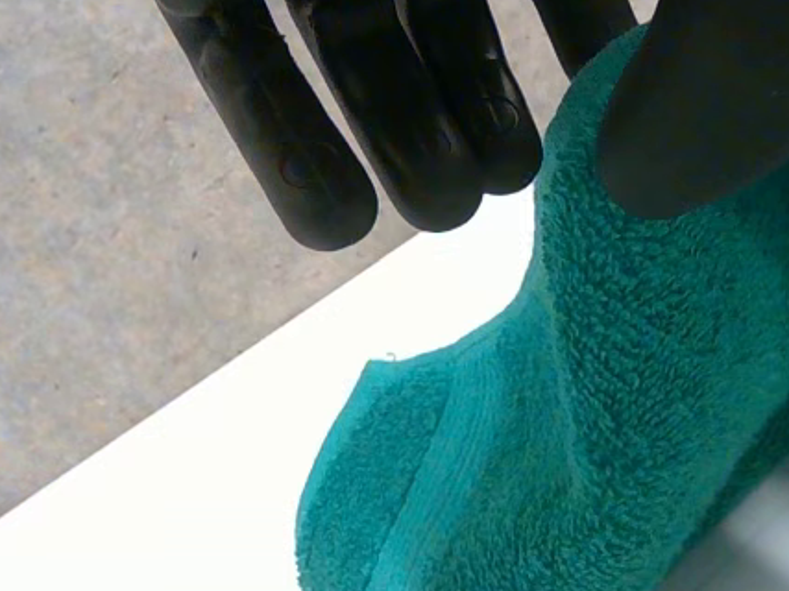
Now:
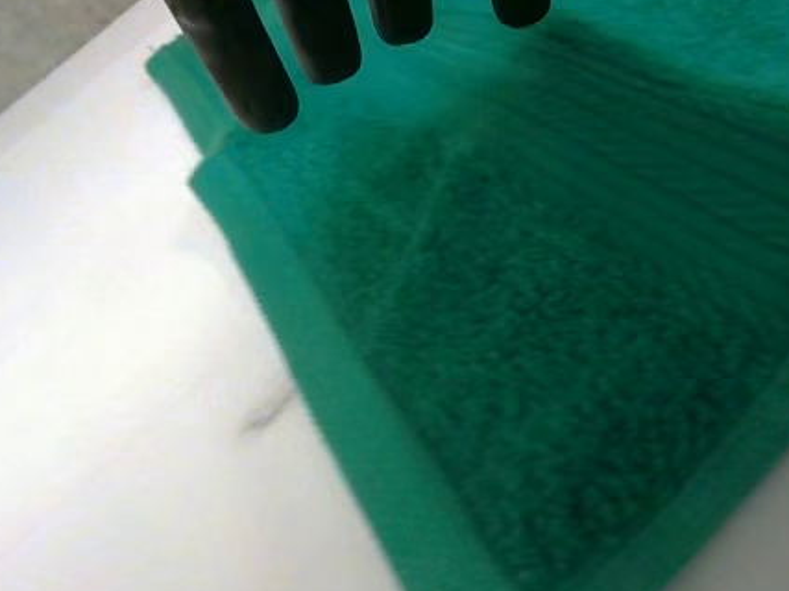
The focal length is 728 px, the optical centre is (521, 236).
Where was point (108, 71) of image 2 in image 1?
[114, 491]
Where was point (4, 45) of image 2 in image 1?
[37, 442]
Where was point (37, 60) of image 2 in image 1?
[64, 455]
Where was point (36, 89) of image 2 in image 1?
[52, 489]
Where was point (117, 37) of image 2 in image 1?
[137, 447]
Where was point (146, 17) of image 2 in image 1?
[167, 430]
